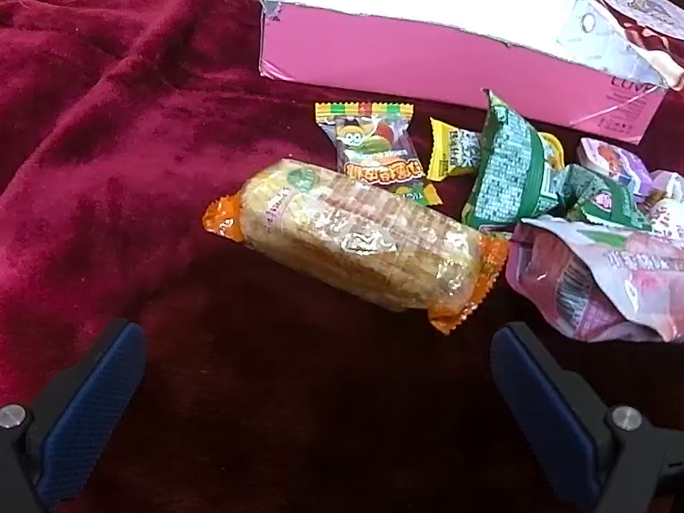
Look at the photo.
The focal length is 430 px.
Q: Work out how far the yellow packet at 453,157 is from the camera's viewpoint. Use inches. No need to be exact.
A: 8 in
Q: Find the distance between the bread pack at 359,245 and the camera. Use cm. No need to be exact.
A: 14 cm
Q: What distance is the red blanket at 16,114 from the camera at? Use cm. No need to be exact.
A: 18 cm
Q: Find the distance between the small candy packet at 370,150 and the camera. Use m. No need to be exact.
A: 0.20 m
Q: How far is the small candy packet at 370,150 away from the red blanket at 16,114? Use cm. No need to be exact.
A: 18 cm
